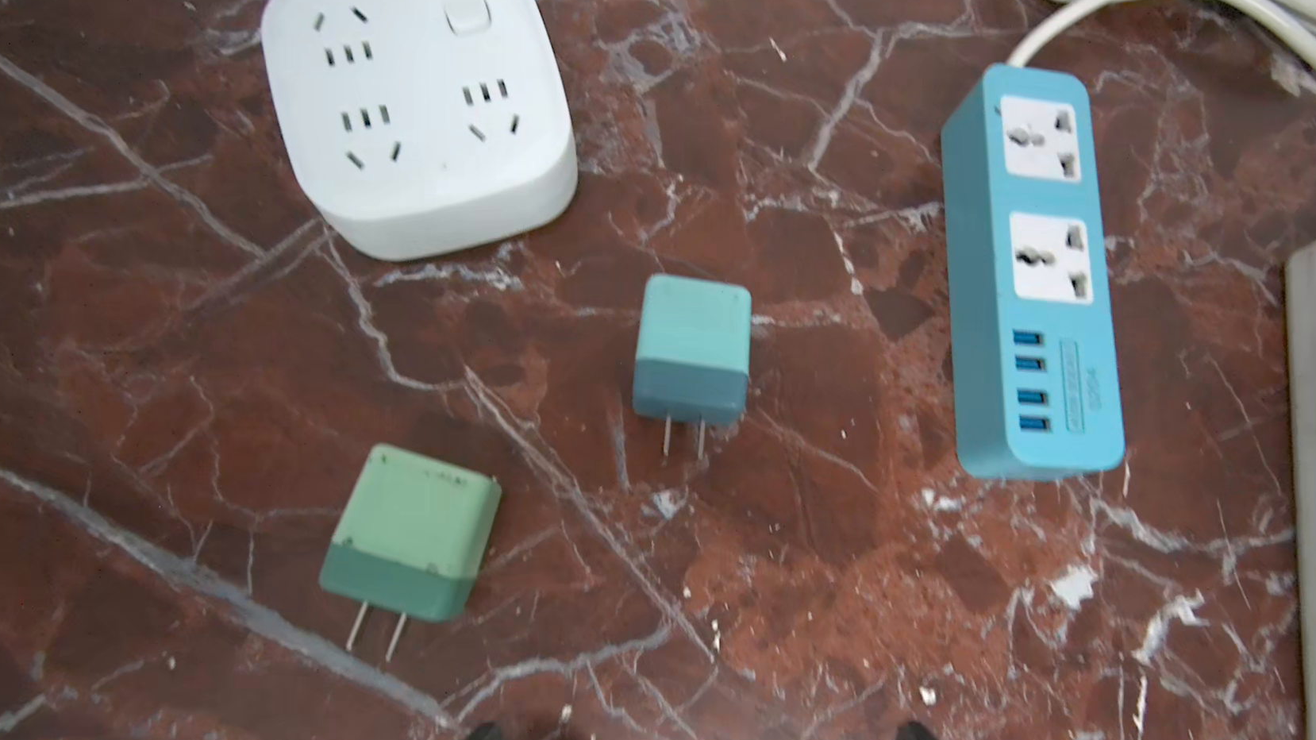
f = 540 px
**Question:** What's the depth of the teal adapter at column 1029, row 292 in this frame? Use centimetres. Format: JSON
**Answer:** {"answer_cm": 20.8}

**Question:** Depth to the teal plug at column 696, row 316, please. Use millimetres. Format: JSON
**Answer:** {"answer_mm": 195}

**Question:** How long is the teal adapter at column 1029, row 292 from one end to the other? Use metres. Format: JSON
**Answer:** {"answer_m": 0.162}

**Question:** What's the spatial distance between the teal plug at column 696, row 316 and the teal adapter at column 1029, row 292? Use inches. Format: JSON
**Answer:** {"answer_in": 5.2}

